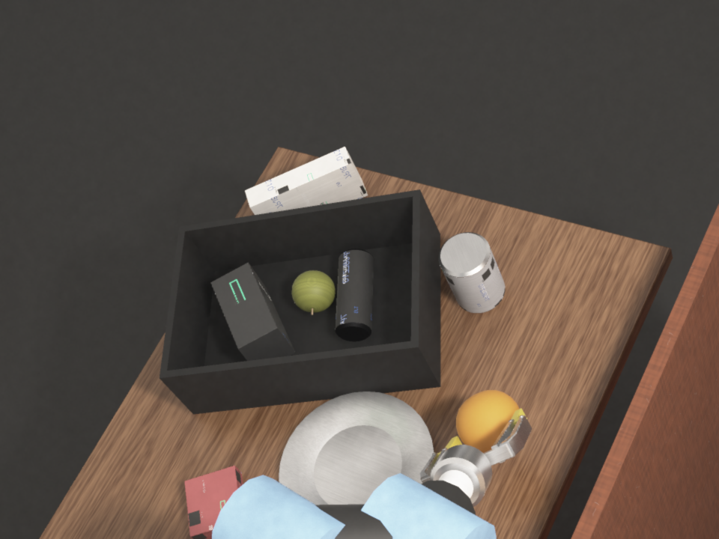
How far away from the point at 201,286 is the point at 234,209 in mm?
993

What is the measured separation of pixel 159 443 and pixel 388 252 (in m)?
0.448

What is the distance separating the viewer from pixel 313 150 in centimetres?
296.5

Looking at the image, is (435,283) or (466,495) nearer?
(466,495)

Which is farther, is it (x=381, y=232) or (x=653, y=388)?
(x=381, y=232)

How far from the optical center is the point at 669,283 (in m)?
2.500

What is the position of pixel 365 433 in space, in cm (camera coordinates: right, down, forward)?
(0.8, 23.0, 178.6)

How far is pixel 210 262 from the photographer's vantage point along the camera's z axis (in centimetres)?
200.1

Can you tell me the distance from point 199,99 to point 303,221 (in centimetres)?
135.6

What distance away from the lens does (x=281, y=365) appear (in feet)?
5.757

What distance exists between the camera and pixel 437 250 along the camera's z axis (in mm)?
1897

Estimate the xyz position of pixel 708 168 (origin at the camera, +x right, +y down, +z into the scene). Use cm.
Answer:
(71.8, -20.7, 261.2)

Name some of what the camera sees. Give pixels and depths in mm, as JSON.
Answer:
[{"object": "can", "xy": [472, 272], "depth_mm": 1748}]

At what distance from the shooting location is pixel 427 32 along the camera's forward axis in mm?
3053

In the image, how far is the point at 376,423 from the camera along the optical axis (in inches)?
70.35

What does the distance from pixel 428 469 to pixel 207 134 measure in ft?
5.656

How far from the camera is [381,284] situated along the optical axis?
1.912m

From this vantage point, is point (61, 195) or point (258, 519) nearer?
point (258, 519)
